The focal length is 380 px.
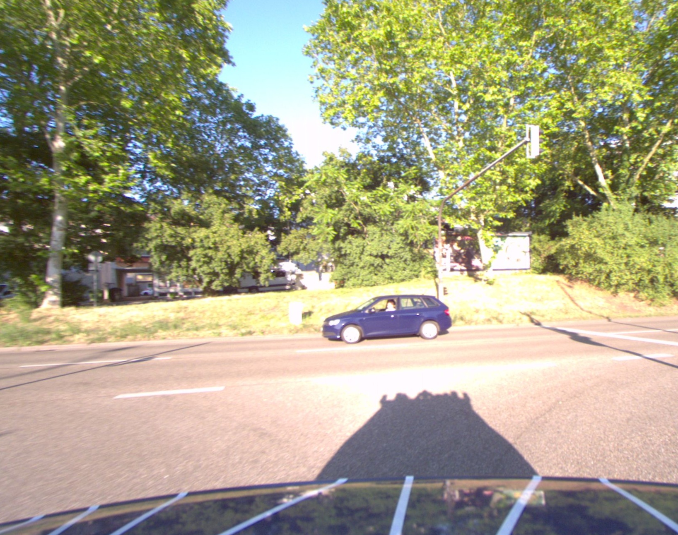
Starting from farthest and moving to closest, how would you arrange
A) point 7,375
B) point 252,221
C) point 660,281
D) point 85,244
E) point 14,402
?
1. point 252,221
2. point 85,244
3. point 660,281
4. point 7,375
5. point 14,402

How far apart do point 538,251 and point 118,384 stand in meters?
26.8

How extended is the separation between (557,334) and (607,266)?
10586mm

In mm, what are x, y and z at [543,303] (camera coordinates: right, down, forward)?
(11085, 1878, 18577)

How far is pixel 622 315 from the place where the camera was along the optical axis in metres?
16.1

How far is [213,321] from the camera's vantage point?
16.8 m

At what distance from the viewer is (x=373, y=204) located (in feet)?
85.5

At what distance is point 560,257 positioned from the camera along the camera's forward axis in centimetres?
2304

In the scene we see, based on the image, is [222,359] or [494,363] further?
[222,359]

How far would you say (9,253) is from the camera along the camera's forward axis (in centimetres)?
2496

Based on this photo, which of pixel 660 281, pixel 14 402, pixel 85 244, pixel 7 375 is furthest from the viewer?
pixel 85 244

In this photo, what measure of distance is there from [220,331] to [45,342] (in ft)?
16.6

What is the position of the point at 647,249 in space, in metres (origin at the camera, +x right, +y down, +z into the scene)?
(17.29, -1.10, 18.33)

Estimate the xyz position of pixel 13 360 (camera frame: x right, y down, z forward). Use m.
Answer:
(-8.67, 2.61, 12.16)

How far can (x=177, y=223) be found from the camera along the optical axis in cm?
2422

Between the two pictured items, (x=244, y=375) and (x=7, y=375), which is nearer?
(x=244, y=375)

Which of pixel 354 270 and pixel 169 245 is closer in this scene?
pixel 169 245

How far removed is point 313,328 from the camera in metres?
14.7

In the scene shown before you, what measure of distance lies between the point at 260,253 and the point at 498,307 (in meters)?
14.9

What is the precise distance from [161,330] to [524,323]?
14.1m

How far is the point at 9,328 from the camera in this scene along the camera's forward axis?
1431 cm

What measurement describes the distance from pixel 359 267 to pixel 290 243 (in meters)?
6.44

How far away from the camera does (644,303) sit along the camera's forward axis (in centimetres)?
1834
